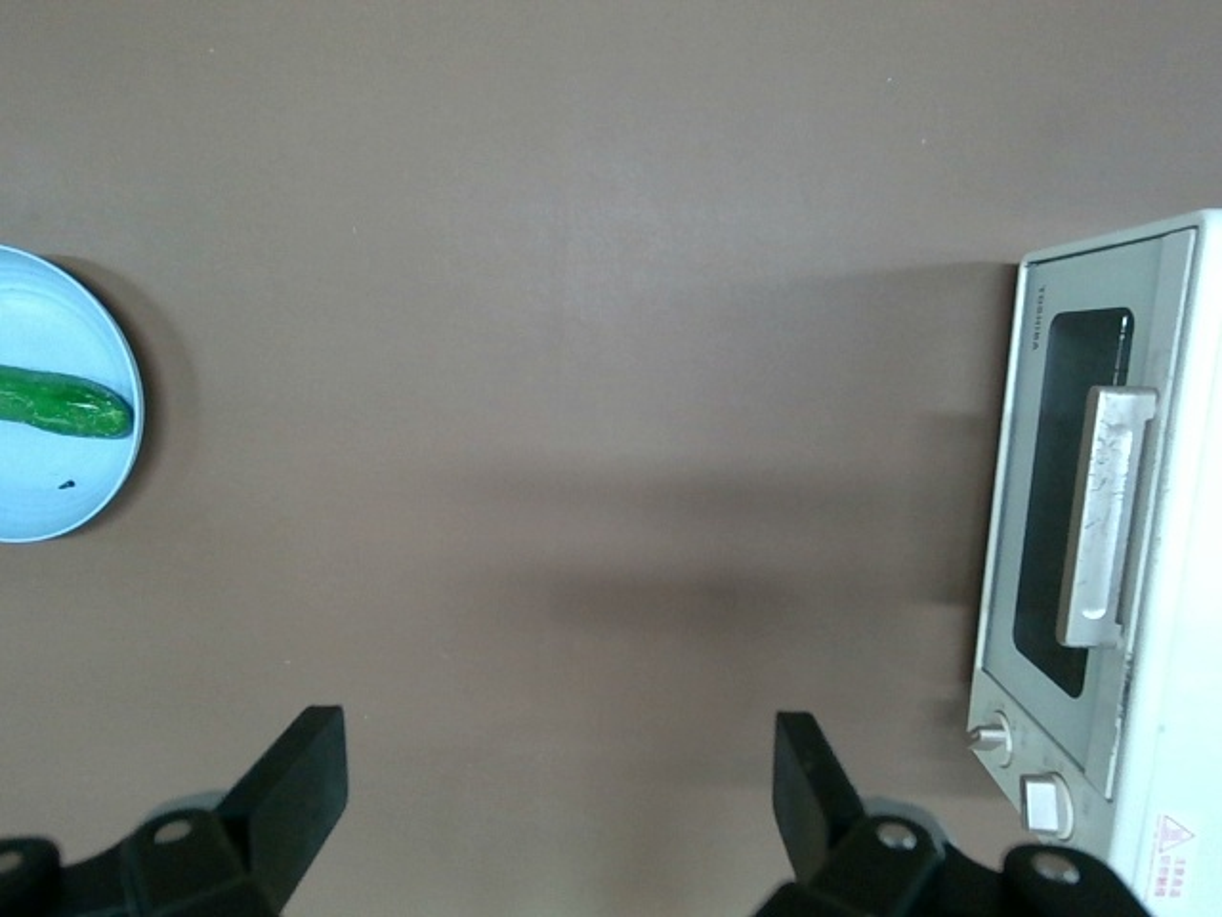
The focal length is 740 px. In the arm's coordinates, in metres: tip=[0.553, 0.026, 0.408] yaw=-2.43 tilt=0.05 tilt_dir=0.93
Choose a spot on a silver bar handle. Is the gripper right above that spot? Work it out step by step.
Silver bar handle: at (1117, 409)
Going straight down, the gripper lands at: (635, 453)
Gap right in the picture ≈ 0.244 m
Gap up in the picture ≈ 0.044 m
Picture right, in the arm's axes = (cos(yaw), sin(yaw)) = (cos(-2.43), sin(-2.43)) = (-0.757, -0.653)
Picture up, in the arm's axes = (-sin(yaw), cos(yaw)) = (0.653, -0.757)
Move = gap right * picture right + gap up * picture up = 0.244 * (-0.757, -0.653) + 0.044 * (0.653, -0.757) = (-0.156, -0.193) m
Target = tip + move = (0.553, 0.026) + (-0.156, -0.193) = (0.397, -0.167) m
Length of the move = sqrt((-0.156)^2 + (-0.193)^2) = 0.248 m
Lined up (within 0.02 m)? 0.248 >= 0.02, so no
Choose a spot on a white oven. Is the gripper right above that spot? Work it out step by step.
White oven: at (1096, 679)
Going straight down, the gripper lands at: (635, 453)
Gap right in the picture ≈ 0.258 m
Gap up in the picture ≈ -0.106 m
Picture right, in the arm's axes = (cos(yaw), sin(yaw)) = (cos(-2.43), sin(-2.43)) = (-0.757, -0.653)
Picture up, in the arm's axes = (-sin(yaw), cos(yaw)) = (0.653, -0.757)
Move = gap right * picture right + gap up * picture up = 0.258 * (-0.757, -0.653) + (-0.106) * (0.653, -0.757) = (-0.265, -0.088) m
Target = tip + move = (0.553, 0.026) + (-0.265, -0.088) = (0.288, -0.062) m
Length of the move = sqrt((-0.265)^2 + (-0.088)^2) = 0.279 m
Lined up (within 0.02 m)? 0.279 >= 0.02, so no
